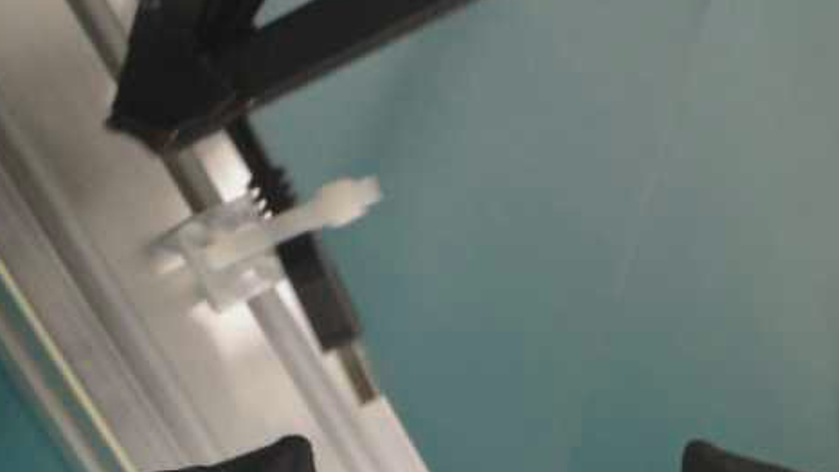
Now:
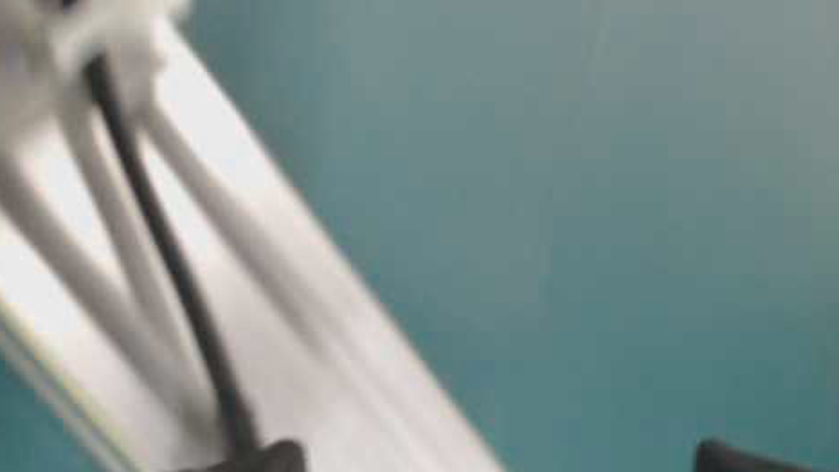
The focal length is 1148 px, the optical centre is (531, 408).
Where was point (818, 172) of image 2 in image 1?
[794, 396]
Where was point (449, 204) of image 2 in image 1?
[488, 395]
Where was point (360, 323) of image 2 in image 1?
out of view
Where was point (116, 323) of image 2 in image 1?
out of view
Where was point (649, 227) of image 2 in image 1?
[652, 432]
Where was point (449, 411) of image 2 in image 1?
out of view
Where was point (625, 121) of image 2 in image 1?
[639, 336]
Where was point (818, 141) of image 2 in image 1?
[795, 369]
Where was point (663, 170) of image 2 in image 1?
[667, 382]
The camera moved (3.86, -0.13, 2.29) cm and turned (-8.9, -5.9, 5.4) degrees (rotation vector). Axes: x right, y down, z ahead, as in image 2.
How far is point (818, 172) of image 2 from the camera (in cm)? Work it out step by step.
In image 1: (794, 396)
Lens distortion: small
Without the rotation = (794, 396) rotated by (8.9, 5.9, -5.4) degrees = (916, 181)
Disparity in x = 916 - 818 = 98 px
Pixels from centre = 916 - 531 = 385 px
Depth = (focal length * move right - pixels from centre * move ahead) / disparity = (1148 * 3.86 - 385 * 2.29) / 98 = (4431.28 - 881.65) / 98 = 3549.63 / 98 = 36.2 cm
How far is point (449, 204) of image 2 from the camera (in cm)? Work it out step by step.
In image 1: (488, 395)
Lens distortion: small
Without the rotation = (488, 395) rotated by (8.9, 5.9, -5.4) degrees = (597, 213)
Disparity in x = 597 - 449 = 148 px
Pixels from centre = 597 - 531 = 66 px
Depth = (focal length * move right - pixels from centre * move ahead) / disparity = (1148 * 3.86 - 66 * 2.29) / 148 = (4431.28 - 151.14) / 148 = 4280.14 / 148 = 28.9 cm
